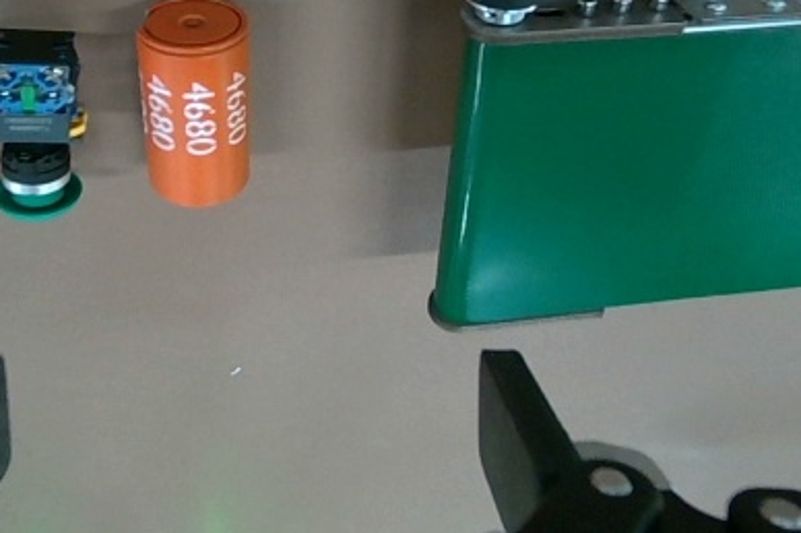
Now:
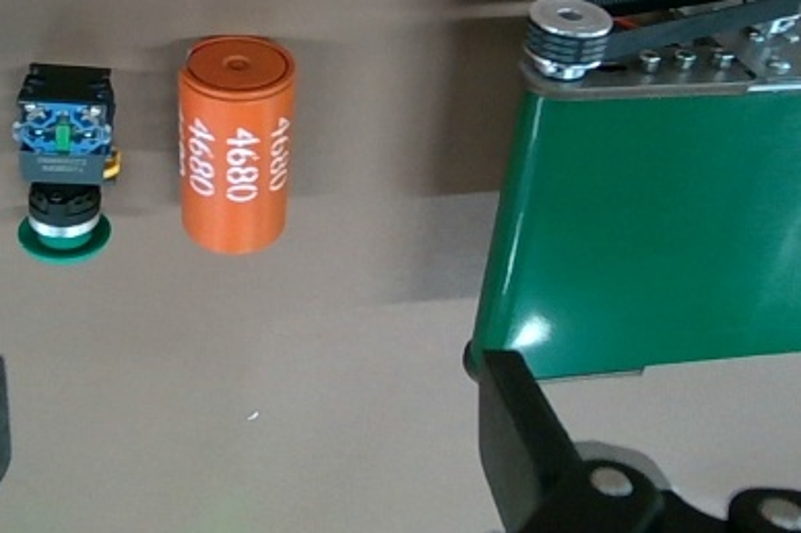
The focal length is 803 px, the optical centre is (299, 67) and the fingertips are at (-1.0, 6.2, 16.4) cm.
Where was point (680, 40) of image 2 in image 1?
out of view
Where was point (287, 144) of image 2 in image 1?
[244, 99]
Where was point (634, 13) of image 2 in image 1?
out of view
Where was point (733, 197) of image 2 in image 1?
[680, 137]
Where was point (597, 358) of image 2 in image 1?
[556, 300]
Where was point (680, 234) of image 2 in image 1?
[630, 175]
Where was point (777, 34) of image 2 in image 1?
out of view
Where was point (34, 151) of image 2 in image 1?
[1, 112]
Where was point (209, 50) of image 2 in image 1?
[166, 10]
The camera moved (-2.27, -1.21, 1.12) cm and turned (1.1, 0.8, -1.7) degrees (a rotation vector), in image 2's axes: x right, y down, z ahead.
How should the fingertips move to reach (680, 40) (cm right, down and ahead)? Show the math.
Match in image 1: out of view, so can't triangulate
Estimated depth ≈ 28.5 cm
Right of the camera = (x - centre x) · depth / focal length = (680 - 299) · 28.5 / 803 = 13.5 cm
Down from the camera = (y - centre y) · depth / focal length = (40 - 67) · 28.5 / 803 = -1.0 cm
Offset = (right, down, depth) - fingertips = (13.5, -1.0, 28.5) - (-1.0, 6.2, 16.4) = (14.5, -7.2, 12.1) cm
Between the fingers? no
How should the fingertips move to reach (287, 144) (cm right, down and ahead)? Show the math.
Match in image 1: (244, 99)
Lens distortion: small
Without the rotation = (244, 99) rotated by (-1.1, -0.8, 1.7) degrees = (232, 113)
Disparity in x = 232 - 287 = -55 px
Pixels from centre = 232 - 299 = -67 px
Depth = (focal length · move right - pixels from centre · move ahead) / disparity = (803 · (-2.27) - (-67) · 1.12) / (-55) = (-1822.81 - (-75.04)) / (-55) = -1747.77 / (-55) = 31.8 cm
Right of the camera = (x - centre x) · depth / focal length = (287 - 299) · 31.8 / 803 = -0.5 cm
Down from the camera = (y - centre y) · depth / focal length = (144 - 67) · 31.8 / 803 = 3.0 cm
Offset = (right, down, depth) - fingertips = (-0.5, 3.0, 31.8) - (-1.0, 6.2, 16.4) = (0.5, -3.2, 15.4) cm
Between the fingers? no
